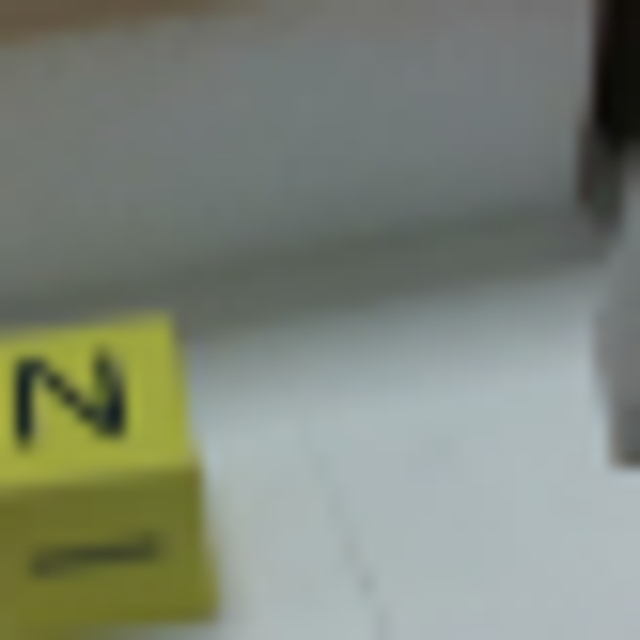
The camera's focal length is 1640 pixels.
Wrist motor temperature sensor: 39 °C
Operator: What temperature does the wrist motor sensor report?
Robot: 39 °C
Operator: how far behind the yellow block at pixel (85, 476), depth-wise, is the surface at (132, 257)?
Robot: 86 millimetres
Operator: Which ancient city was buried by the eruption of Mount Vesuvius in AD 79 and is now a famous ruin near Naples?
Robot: Pompeii
Operator: i need the depth for the surface at (632, 39)
Robot: 339 millimetres
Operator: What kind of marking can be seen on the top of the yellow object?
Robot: A dark letter like an N or Z
Operator: Pick the farther one: the surface at (54, 288) or the surface at (241, 632).
Robot: The surface at (54, 288)
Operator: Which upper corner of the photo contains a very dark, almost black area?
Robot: The upper right corner
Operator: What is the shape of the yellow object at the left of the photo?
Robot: It is shaped like a box, with flat sides and straight edges.
